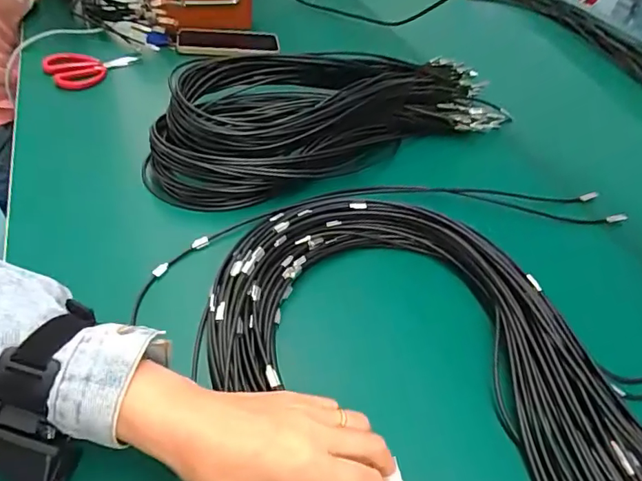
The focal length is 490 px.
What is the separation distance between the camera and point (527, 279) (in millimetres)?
445

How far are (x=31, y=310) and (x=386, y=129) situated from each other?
0.473 m

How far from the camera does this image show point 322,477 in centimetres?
26.6

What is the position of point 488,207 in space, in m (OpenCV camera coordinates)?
(0.192, -0.038, 0.573)

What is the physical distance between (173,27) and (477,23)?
2.350 ft

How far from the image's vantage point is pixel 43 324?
0.964ft

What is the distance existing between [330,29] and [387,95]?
1.655 feet

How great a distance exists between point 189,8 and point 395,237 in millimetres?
584

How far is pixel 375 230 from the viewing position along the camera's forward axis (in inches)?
19.94

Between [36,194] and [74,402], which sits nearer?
[74,402]

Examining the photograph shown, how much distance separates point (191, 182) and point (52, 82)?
0.332 m

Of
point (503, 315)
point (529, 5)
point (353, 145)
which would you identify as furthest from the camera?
point (529, 5)

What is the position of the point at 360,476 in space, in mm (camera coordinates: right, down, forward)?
(22, 131, 273)

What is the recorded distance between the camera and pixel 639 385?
432 millimetres

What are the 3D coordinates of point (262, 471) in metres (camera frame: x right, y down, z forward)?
(-0.032, 0.125, 0.264)

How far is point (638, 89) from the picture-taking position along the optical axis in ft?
2.965

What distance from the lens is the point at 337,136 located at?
1.898 feet

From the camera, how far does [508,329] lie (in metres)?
0.428

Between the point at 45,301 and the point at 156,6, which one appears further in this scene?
the point at 156,6

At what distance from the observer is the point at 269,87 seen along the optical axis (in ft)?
2.139

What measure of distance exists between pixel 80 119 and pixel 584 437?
0.704 m

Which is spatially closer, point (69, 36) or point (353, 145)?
point (353, 145)

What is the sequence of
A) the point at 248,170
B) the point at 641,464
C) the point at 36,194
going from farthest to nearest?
the point at 36,194, the point at 248,170, the point at 641,464
